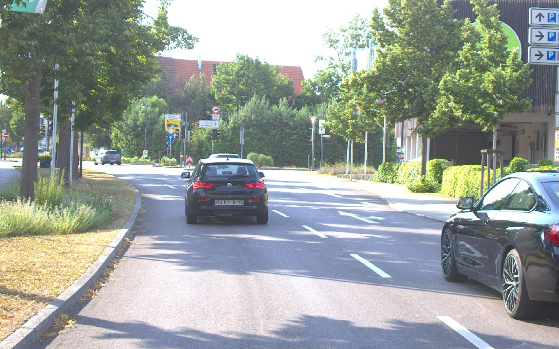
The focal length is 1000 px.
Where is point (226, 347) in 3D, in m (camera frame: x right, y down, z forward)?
(-0.40, 1.40, 7.93)

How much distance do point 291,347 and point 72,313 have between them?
8.24ft

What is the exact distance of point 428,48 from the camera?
127 feet

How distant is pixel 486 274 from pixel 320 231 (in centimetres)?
836

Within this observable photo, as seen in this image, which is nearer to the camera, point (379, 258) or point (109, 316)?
point (109, 316)

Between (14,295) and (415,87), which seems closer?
(14,295)

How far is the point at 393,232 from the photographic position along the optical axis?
783 inches

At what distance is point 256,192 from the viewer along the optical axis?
69.0ft

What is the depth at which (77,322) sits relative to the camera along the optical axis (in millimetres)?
8955

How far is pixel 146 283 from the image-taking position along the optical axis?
11776 mm

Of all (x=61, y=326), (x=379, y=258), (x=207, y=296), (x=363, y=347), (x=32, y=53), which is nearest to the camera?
(x=363, y=347)

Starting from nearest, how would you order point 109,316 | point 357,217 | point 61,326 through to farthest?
point 61,326 → point 109,316 → point 357,217

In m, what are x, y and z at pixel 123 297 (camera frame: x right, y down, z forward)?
(-1.64, 1.34, 10.57)

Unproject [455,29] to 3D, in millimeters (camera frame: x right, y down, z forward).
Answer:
(6895, -5451, 38684)

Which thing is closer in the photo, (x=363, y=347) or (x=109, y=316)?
(x=363, y=347)

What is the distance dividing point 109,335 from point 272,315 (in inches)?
67.0

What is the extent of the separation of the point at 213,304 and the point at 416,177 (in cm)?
3655

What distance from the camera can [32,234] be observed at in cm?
1681

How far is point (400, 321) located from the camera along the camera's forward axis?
368 inches

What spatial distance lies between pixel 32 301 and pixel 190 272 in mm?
3435

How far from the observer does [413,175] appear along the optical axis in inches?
1843

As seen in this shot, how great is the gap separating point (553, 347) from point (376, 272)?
5.11 meters

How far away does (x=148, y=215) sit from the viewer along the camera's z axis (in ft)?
79.9
